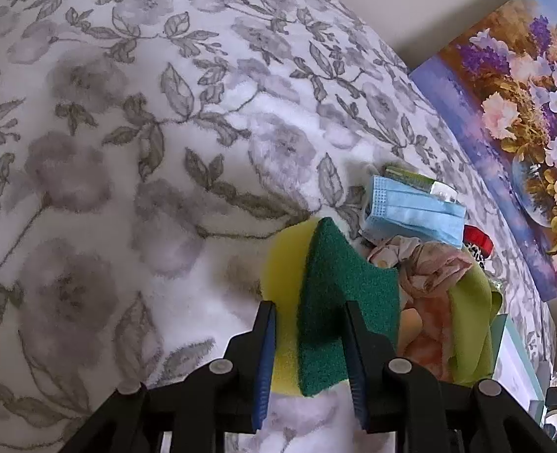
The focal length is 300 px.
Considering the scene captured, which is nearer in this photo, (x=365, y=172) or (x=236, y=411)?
(x=236, y=411)

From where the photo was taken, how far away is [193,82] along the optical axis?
8.50 inches

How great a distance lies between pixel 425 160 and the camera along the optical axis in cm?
35.2

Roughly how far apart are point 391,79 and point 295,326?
417 mm

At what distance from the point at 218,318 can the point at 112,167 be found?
114 millimetres

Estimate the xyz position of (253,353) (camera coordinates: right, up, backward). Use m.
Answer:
(-0.008, -0.038, -0.084)

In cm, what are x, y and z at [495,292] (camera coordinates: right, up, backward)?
(17.5, -5.3, -19.4)

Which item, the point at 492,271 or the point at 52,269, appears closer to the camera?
the point at 52,269

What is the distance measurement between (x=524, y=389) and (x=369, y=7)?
29.49 inches

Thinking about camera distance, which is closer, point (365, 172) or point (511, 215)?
point (365, 172)

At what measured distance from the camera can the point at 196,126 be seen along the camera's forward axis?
8.06 inches

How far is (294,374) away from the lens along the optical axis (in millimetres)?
106

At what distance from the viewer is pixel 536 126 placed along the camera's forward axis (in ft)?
1.134

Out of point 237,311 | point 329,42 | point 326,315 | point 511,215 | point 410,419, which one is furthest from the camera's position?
point 511,215

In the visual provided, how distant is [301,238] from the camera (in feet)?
0.404

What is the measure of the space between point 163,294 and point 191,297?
0.017m

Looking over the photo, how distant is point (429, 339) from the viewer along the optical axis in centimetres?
19.3

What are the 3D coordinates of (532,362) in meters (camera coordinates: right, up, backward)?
(0.478, -0.262, -0.376)

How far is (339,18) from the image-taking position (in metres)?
0.392

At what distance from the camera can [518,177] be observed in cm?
40.9

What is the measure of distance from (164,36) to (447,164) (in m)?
0.397

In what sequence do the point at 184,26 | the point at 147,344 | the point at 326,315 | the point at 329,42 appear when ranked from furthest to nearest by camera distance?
the point at 329,42, the point at 184,26, the point at 147,344, the point at 326,315

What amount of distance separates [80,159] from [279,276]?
0.144m
